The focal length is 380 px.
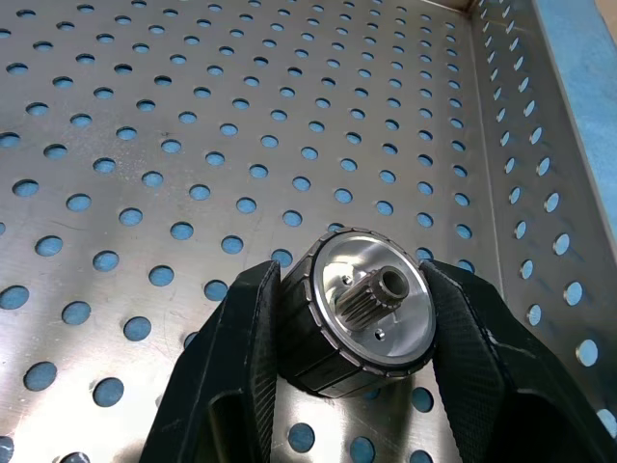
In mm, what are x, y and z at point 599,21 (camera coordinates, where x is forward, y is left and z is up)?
(255, -200, 144)

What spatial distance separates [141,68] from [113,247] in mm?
76

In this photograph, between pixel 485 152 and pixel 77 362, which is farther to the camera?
pixel 485 152

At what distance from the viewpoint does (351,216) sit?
12.7 cm

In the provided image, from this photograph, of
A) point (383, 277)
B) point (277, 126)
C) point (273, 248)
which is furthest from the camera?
point (277, 126)

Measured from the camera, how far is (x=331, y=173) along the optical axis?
0.444 feet

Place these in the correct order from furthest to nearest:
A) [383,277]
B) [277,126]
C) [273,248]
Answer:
1. [277,126]
2. [273,248]
3. [383,277]

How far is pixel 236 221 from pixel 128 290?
1.42 inches

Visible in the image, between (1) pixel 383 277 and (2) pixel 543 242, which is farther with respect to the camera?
(2) pixel 543 242

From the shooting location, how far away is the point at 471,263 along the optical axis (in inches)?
5.00

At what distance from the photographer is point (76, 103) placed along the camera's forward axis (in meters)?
0.13

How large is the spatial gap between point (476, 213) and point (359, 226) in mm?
47

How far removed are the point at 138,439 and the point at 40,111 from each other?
107 millimetres

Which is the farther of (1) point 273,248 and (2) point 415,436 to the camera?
(1) point 273,248

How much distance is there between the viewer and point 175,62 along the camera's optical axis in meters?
0.15

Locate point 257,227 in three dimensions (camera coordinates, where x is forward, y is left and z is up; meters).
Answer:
(0.117, 0.014, 0.002)

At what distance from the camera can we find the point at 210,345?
70mm

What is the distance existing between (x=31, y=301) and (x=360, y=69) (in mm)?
152

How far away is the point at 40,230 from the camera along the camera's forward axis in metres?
0.10

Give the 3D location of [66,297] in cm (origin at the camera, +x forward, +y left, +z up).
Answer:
(9.5, 6.0, -1.6)

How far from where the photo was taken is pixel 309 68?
16.3 centimetres

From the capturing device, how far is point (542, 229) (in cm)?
11.7

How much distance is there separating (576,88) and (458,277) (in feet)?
0.61
